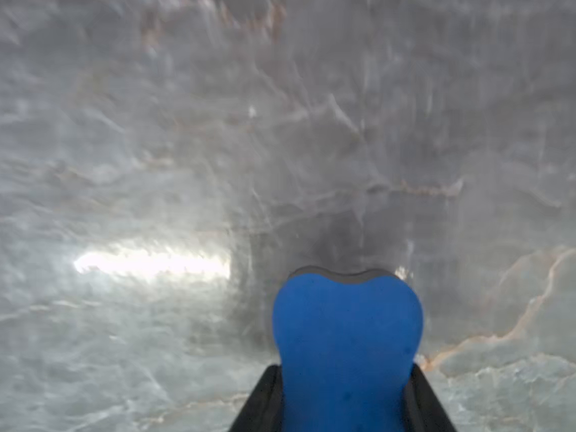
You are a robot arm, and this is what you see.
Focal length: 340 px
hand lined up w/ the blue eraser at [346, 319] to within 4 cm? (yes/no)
yes
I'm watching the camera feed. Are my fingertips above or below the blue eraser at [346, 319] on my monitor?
below
